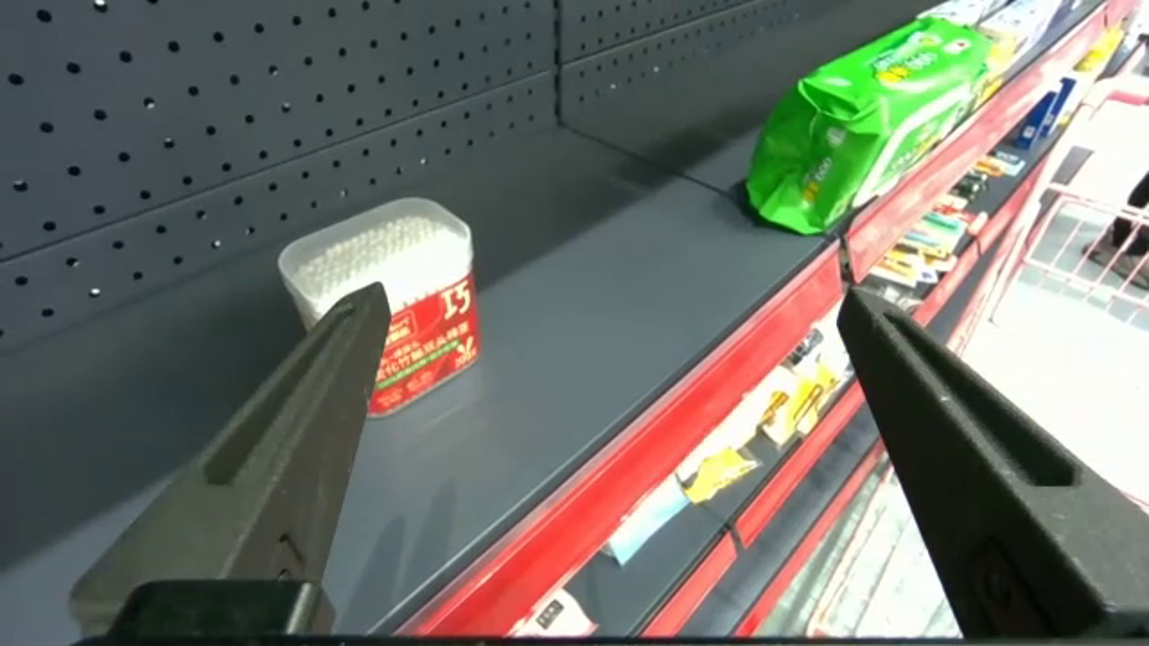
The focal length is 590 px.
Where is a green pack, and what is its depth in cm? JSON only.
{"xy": [862, 117], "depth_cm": 37.6}
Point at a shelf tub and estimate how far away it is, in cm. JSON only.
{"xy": [429, 331], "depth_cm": 31.1}
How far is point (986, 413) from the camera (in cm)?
9.4
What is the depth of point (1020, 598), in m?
0.078
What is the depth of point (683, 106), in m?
0.643
